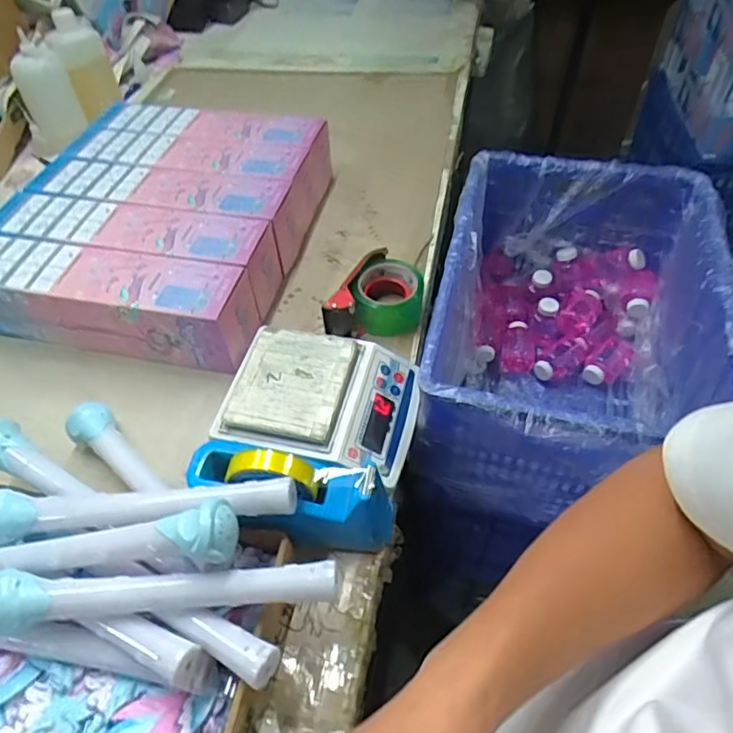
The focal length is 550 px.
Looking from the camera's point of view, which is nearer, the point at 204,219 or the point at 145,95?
the point at 204,219

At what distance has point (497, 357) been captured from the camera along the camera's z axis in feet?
3.14

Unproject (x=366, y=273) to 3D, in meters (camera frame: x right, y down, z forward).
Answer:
(0.001, -0.132, 0.788)

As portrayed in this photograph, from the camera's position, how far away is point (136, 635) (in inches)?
18.95

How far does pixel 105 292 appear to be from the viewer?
0.70 meters

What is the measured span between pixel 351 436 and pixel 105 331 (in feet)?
1.23

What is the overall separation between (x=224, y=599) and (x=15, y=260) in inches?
22.15

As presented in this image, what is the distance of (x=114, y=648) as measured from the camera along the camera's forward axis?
0.49 m

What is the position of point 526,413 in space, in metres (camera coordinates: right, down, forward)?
(0.169, 0.049, 0.585)

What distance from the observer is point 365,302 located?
2.445 feet

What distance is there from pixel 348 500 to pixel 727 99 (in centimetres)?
172.8

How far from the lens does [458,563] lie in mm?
963

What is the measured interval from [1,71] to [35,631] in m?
1.11

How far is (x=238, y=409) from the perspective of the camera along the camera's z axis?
629 millimetres

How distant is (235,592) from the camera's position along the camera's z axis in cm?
47.6

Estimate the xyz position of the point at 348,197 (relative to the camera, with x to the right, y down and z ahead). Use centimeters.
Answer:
(-3.2, -30.2, 98.8)

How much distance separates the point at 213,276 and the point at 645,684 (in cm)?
60.6

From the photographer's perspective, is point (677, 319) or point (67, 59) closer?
point (677, 319)

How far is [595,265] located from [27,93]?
1096 millimetres

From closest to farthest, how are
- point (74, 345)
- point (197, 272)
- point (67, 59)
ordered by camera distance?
point (197, 272) < point (74, 345) < point (67, 59)

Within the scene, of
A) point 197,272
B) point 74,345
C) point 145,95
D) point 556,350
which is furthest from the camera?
point 145,95

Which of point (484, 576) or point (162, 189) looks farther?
point (484, 576)

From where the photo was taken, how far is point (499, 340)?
963mm
